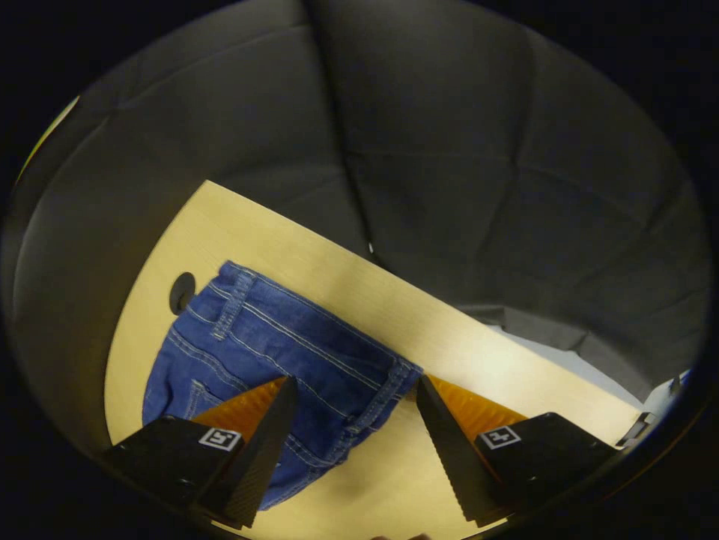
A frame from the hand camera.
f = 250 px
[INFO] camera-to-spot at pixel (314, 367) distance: 14.2cm
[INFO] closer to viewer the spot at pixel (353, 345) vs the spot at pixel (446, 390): The spot at pixel (446, 390)
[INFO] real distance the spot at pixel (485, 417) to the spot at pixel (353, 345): 9.3cm
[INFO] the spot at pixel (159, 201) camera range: 20.1cm
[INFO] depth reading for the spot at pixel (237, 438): 5.7cm
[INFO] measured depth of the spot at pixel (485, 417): 7.7cm
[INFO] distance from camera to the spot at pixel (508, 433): 5.4cm
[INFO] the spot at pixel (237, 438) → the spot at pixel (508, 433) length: 9.8cm
